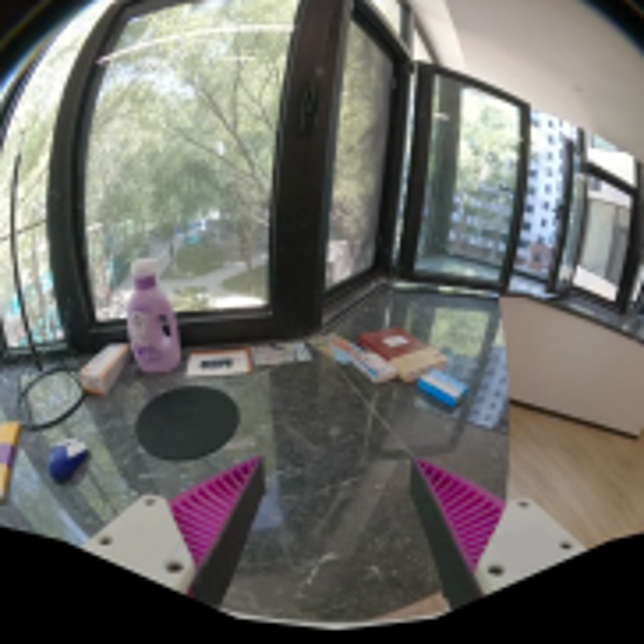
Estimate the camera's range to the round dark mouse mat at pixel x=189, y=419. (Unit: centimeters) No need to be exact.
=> 54
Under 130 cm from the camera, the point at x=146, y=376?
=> yep
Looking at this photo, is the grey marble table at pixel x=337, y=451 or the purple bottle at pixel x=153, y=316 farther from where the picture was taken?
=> purple bottle
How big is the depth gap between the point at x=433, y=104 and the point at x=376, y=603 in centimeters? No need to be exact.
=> 85
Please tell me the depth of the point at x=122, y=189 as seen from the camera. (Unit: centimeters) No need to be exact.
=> 61
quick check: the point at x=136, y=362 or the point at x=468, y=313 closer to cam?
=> point at x=136, y=362
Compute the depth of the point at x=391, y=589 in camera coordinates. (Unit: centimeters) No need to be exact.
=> 27
